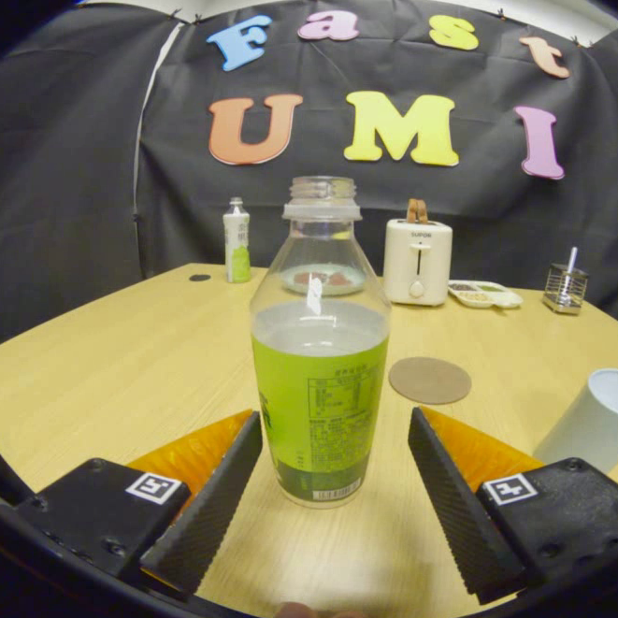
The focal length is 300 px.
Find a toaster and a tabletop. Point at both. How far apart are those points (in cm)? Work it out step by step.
Toaster: pixel (417, 260), depth: about 48.6 cm
Tabletop: pixel (128, 374), depth: about 26.0 cm
Difference in the image plane: about 39.8 cm
Depth difference = 48.6 - 26.0 = 22.6 cm
Straight-line distance = sqrt(difference in the image plane^2 + depth difference^2) = sqrt(39.8^2 + 22.6^2) = 45.8 cm
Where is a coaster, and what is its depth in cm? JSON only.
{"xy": [428, 380], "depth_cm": 28.9}
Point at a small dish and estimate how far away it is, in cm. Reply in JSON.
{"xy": [484, 294], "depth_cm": 56.0}
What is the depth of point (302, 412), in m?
0.112
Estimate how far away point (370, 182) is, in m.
0.778
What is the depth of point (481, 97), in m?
0.647
